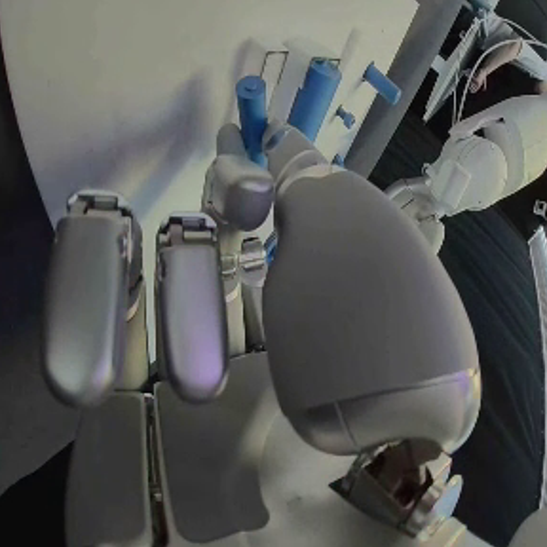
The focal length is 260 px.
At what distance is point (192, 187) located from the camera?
161 millimetres

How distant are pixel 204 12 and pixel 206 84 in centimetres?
3.2

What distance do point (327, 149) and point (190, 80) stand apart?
211 millimetres

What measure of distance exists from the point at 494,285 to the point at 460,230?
1.343 ft

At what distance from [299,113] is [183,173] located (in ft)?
0.268

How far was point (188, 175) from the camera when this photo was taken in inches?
5.94

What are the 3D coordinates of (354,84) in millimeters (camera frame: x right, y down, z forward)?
(84, -153, 222)

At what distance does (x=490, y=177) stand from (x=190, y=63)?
36.7 cm

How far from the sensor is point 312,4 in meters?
0.117

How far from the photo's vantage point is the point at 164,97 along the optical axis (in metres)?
0.100

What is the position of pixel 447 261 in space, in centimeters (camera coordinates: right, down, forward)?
(105.6, -1.4, 135.4)

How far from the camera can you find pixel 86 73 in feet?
0.219

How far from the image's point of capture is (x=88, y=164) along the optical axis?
0.093 m

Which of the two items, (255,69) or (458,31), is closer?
(255,69)

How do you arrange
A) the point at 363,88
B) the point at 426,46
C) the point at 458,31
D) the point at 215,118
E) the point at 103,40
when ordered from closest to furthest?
the point at 103,40, the point at 215,118, the point at 363,88, the point at 426,46, the point at 458,31

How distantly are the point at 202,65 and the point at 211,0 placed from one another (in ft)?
0.086

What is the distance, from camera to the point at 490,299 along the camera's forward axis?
4.350 ft

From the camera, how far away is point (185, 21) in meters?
0.080

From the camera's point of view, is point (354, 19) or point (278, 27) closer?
point (278, 27)

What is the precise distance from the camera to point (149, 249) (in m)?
0.168

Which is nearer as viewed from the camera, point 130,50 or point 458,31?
point 130,50

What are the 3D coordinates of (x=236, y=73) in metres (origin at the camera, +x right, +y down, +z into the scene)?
(-0.021, -0.086, 0.119)

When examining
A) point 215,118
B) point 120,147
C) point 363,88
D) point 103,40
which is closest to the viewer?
point 103,40
